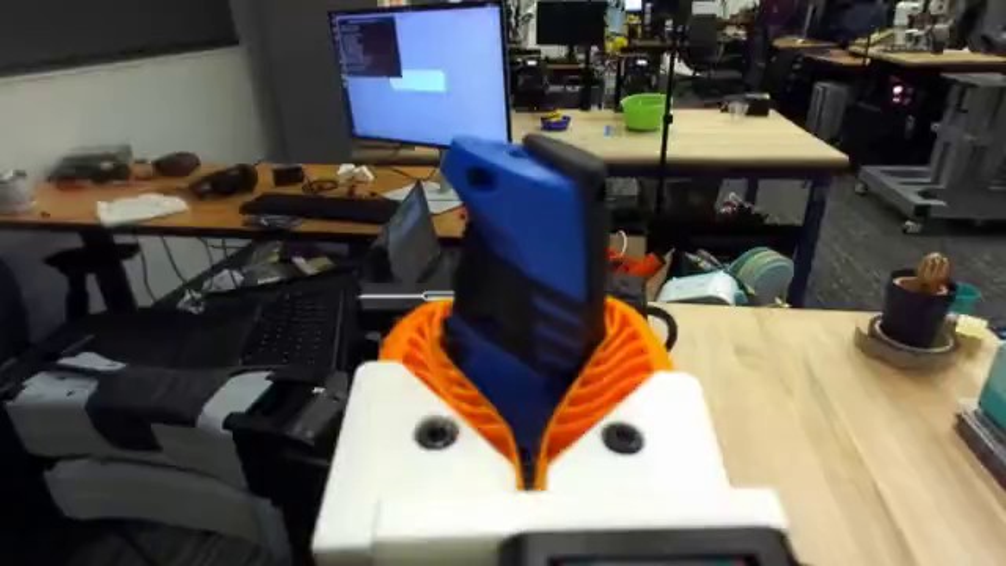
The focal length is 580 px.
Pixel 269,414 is 19.2 centimeters above the work surface.
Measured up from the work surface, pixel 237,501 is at 13.3 centimeters.
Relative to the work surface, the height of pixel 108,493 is 11.4 centimeters.
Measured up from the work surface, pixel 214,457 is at 16.5 centimeters.
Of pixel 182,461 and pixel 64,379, pixel 182,461 is lower.
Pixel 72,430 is 16.5 centimeters above the work surface.
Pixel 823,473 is 0.0 centimeters above the work surface.
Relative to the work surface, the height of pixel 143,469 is 13.7 centimeters.
